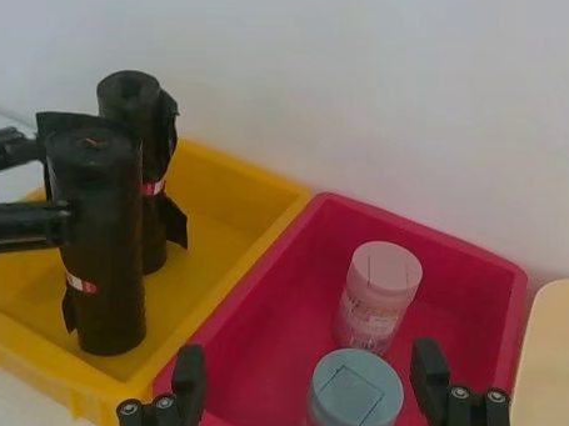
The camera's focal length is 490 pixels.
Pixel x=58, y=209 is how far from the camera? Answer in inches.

9.3 inches.

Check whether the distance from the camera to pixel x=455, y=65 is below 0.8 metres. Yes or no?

Yes.

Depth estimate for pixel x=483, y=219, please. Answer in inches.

15.6 inches.

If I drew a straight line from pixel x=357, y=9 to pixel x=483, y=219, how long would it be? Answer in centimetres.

18.9 centimetres.

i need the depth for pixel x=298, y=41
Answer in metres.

0.397 metres.

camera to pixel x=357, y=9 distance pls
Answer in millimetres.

363 millimetres.

